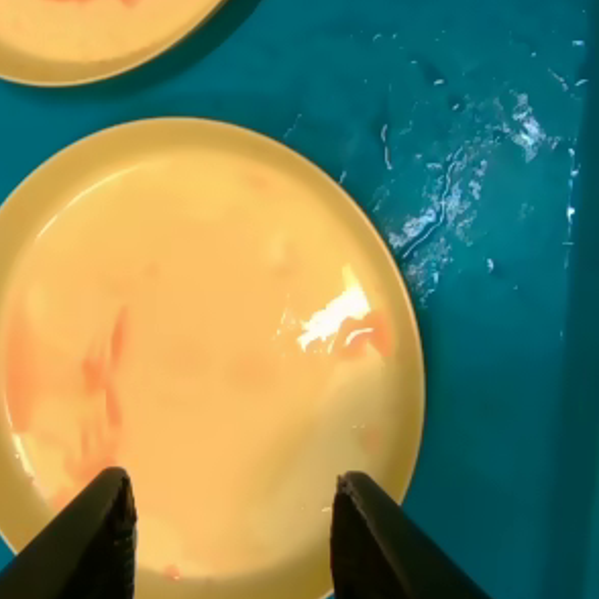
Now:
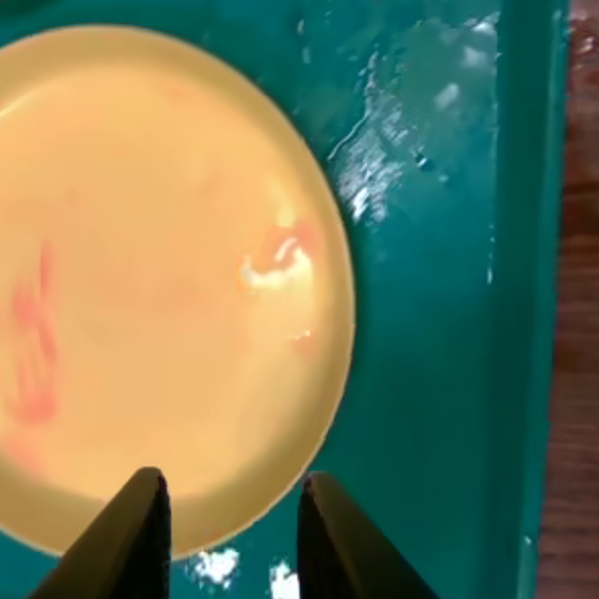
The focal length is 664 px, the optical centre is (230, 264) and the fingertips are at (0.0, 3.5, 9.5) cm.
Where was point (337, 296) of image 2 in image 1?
[405, 390]
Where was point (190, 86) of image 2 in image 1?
[272, 175]
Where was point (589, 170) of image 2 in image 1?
out of view
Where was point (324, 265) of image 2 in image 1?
[394, 360]
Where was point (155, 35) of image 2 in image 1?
[242, 129]
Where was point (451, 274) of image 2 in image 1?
[519, 379]
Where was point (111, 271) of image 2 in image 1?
[182, 345]
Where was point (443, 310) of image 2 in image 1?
[509, 415]
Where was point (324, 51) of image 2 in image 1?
[405, 156]
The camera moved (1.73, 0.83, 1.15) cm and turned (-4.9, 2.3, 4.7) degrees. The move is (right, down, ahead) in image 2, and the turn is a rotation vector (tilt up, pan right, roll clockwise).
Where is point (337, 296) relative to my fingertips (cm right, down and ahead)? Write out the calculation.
Same point in image 1: (405, 390)
Lens distortion: small
With the camera's turn undone = (405, 390) rotated by (4.9, -2.3, -4.7) degrees = (382, 318)
Shift in x = 382 - 337 = 45 px
Pixels from centre = 382 - 230 = 152 px
Depth = (focal length · move right - pixels from centre · move ahead) / shift = (664 · 1.73 - 152 · 1.15) / 45 = (1148.72 - 174.8) / 45 = 973.92 / 45 = 21.6 cm
Right of the camera = (x - centre x) · depth / focal length = (337 - 230) · 21.6 / 664 = 3.5 cm
Down from the camera = (y - centre y) · depth / focal length = (296 - 264) · 21.6 / 664 = 1.0 cm
From the fingertips = (right, down, depth) - fingertips = (3.5, 1.0, 21.6) - (0.0, 3.5, 9.5) = (3.5, -2.5, 12.1) cm
Between the fingers? no
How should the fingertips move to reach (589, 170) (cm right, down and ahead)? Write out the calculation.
Same point in image 1: out of view, so can't triangulate
Depth by eye ≈ 19.9 cm
Right of the camera ≈ 10.9 cm
Down from the camera ≈ -2.9 cm
From the fingertips = (right, down, depth) - fingertips = (10.9, -2.9, 19.9) - (0.0, 3.5, 9.5) = (10.9, -6.4, 10.4) cm
Between the fingers? no
